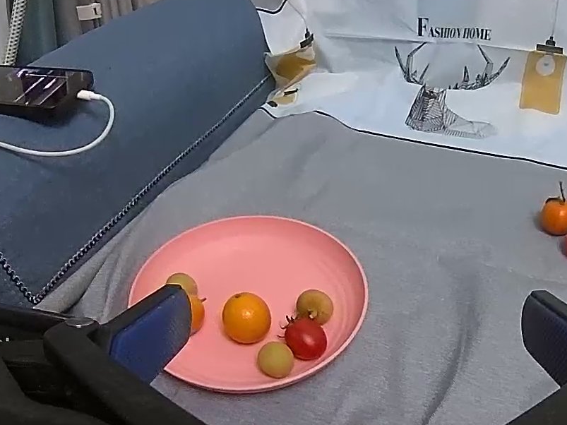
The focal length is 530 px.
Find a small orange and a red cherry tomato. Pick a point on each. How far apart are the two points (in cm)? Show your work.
Small orange: pixel (246, 318), depth ≈ 38.8 cm
Red cherry tomato: pixel (305, 337), depth ≈ 38.3 cm
Difference across the image ≈ 4.7 cm
Depth difference = 38.8 − 38.3 = 0.5 cm
Straight-line distance = √(difference across the image² + depth difference²) = √(4.7² + 0.5²) = 4.7 cm
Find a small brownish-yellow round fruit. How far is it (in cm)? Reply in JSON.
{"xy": [317, 306], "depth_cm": 41.1}
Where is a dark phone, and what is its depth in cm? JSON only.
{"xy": [30, 92], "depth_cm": 41.7}
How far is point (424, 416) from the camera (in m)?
0.344
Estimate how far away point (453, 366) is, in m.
0.383
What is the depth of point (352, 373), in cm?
38.4
